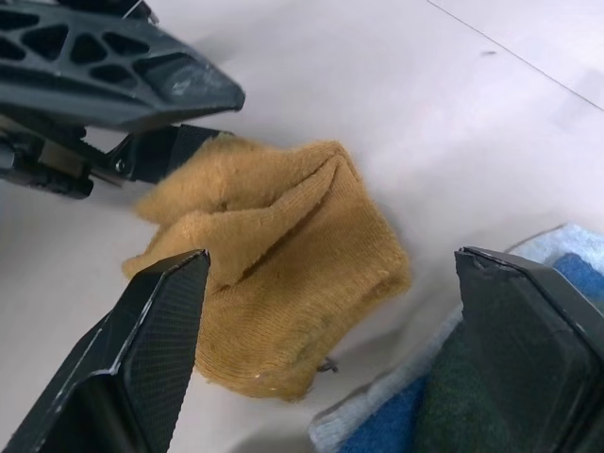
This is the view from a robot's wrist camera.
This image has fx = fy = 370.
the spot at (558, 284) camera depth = 3 in
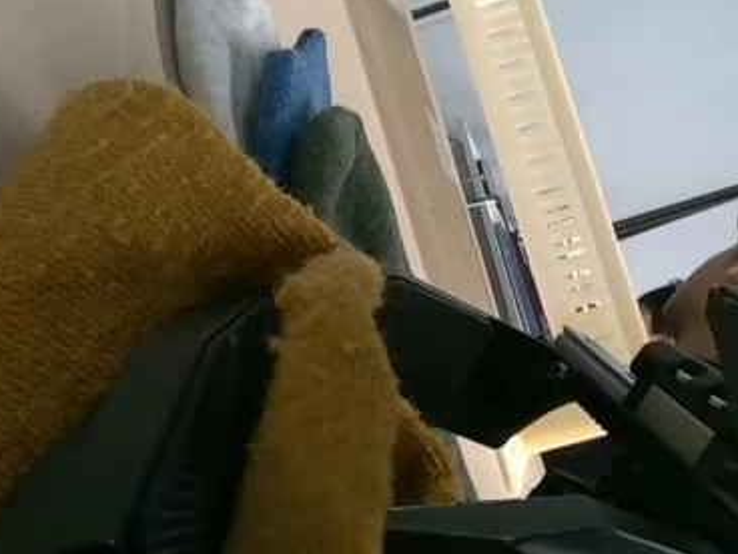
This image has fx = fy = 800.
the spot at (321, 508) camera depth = 3 in
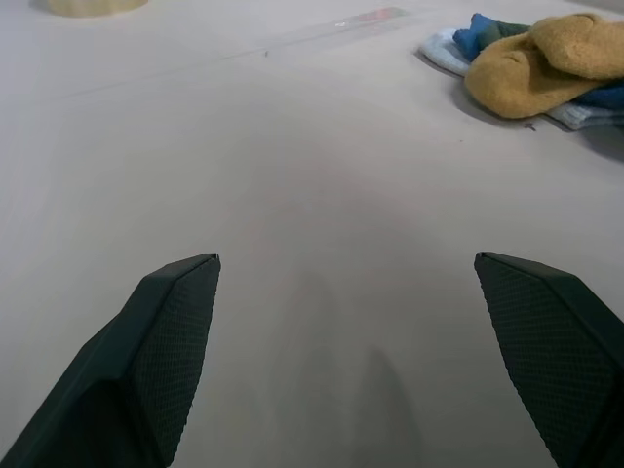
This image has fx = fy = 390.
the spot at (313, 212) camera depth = 7 in
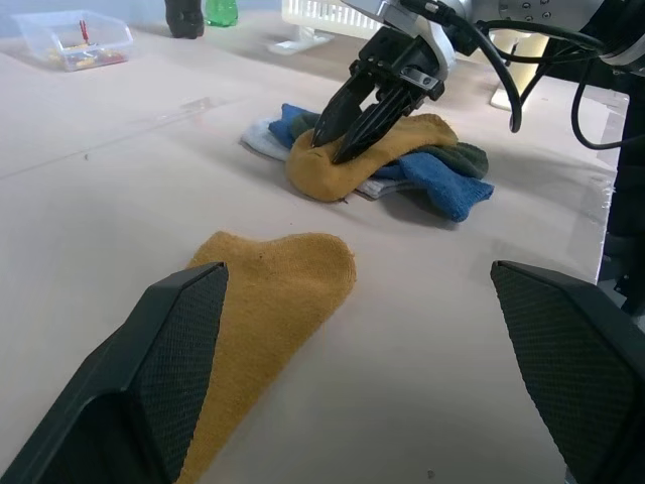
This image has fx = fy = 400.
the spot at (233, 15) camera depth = 29 in
